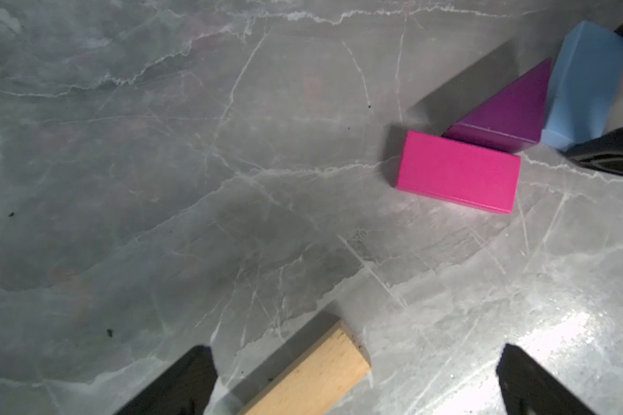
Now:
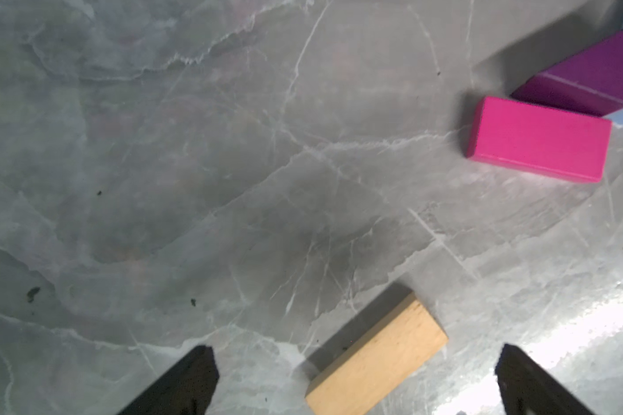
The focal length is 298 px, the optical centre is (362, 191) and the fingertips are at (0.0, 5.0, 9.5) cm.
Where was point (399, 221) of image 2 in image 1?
[328, 248]
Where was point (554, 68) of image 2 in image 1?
[472, 114]
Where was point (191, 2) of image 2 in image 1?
[127, 24]
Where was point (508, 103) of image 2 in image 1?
[430, 138]
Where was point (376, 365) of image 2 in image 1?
[298, 397]
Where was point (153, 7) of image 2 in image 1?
[86, 26]
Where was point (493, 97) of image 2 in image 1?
[415, 131]
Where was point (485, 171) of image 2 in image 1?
[411, 200]
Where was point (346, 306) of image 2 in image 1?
[273, 335]
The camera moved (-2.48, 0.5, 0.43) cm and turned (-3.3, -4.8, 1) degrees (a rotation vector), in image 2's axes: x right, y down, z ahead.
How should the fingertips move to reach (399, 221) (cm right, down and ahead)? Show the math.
Match in image 1: (328, 248)
Lens distortion: small
Corrected for the turn = (328, 248) rotated by (3.3, 4.8, -1) degrees = (354, 230)
Disparity in x = 354 - 399 = -45 px
Pixels from centre = 354 - 362 = -8 px
Depth = (focal length * move right - pixels from centre * move ahead) / disparity = (298 * (-2.48) - (-8) * 0.43) / (-45) = (-739.04 - (-3.44)) / (-45) = -735.6 / (-45) = 16.3 cm
Right of the camera ~ 2.0 cm
Down from the camera ~ 1.5 cm
From the fingertips = (right, down, depth) - fingertips = (2.0, 1.5, 16.3) - (0.0, 5.0, 9.5) = (2.0, -3.5, 6.8) cm
Would the fingertips close on that exact spot? no
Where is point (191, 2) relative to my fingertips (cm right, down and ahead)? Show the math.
Match in image 1: (127, 24)
Lens distortion: small
Corrected for the turn = (127, 24) rotated by (3.3, 4.8, -1) degrees = (155, 16)
Disparity in x = 155 - 191 = -36 px
Pixels from centre = 155 - 362 = -207 px
Depth = (focal length * move right - pixels from centre * move ahead) / disparity = (298 * (-2.48) - (-207) * 0.43) / (-36) = (-739.04 - (-89.01)) / (-36) = -650.03 / (-36) = 18.1 cm
Right of the camera ~ -10.4 cm
Down from the camera ~ -10.8 cm
From the fingertips = (right, down, depth) - fingertips = (-10.4, -10.8, 18.1) - (0.0, 5.0, 9.5) = (-10.4, -15.8, 8.6) cm
Would the fingertips close on that exact spot? no
